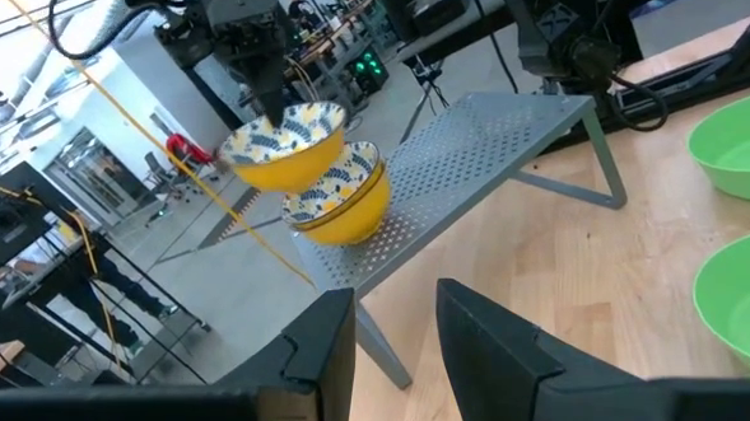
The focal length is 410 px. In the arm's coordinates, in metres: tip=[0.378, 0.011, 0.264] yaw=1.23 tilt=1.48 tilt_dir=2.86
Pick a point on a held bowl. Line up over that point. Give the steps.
Held bowl: at (282, 144)
Going straight down, the gripper lands: below the picture
Gap right in the picture ~ -0.101 m
Gap up in the picture ~ 0.336 m
Picture right, in the arm's axes = (cos(yaw), sin(yaw)) = (cos(1.23), sin(1.23)) = (0.334, 0.942)
Picture up, in the arm's axes = (-sin(yaw), cos(yaw)) = (-0.942, 0.334)
Move = gap right * picture right + gap up * picture up = -0.101 * (0.334, 0.942) + 0.336 * (-0.942, 0.334) = (-0.350, 0.017) m
Target = tip + move = (0.378, 0.011) + (-0.350, 0.017) = (0.028, 0.028) m
Length of the move = sqrt((-0.350)**2 + 0.017**2) = 0.350 m
Already lined up (within 0.02 m)? 0.350 >= 0.02, so no
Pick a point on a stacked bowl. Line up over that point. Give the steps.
Stacked bowl: at (339, 191)
Going straight down, the gripper lands: below the picture
Gap right in the picture ~ -0.059 m
Gap up in the picture ~ 0.260 m
Picture right, in the arm's axes = (cos(yaw), sin(yaw)) = (cos(1.23), sin(1.23)) = (0.334, 0.942)
Picture up, in the arm's axes = (-sin(yaw), cos(yaw)) = (-0.942, 0.334)
Move = gap right * picture right + gap up * picture up = -0.059 * (0.334, 0.942) + 0.260 * (-0.942, 0.334) = (-0.265, 0.031) m
Target = tip + move = (0.378, 0.011) + (-0.265, 0.031) = (0.113, 0.042) m
Length of the move = sqrt((-0.265)**2 + 0.031**2) = 0.267 m
Already lined up (within 0.02 m)? 0.267 >= 0.02, so no
